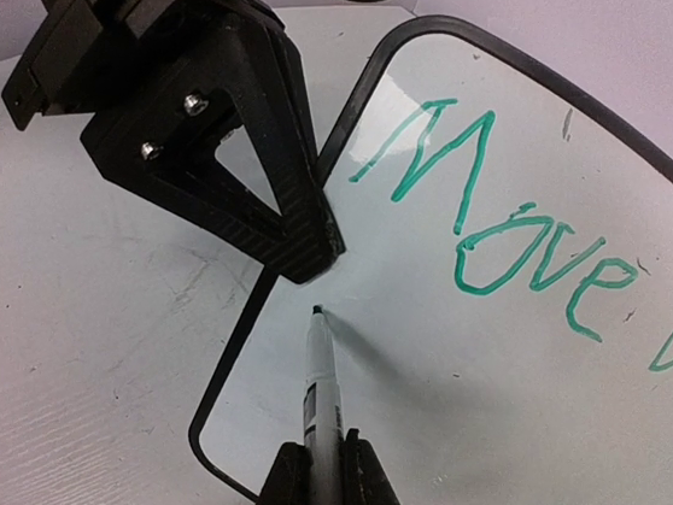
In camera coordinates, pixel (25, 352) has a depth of 19.8 cm.
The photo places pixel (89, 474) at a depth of 17.4 cm.
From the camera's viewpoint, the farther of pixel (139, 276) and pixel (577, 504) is pixel (139, 276).
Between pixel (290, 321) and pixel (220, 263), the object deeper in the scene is pixel (220, 263).
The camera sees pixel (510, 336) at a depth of 11.8 cm.
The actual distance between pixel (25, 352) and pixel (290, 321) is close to 18.5 cm.
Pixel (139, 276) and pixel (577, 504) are 26.9 cm apart.
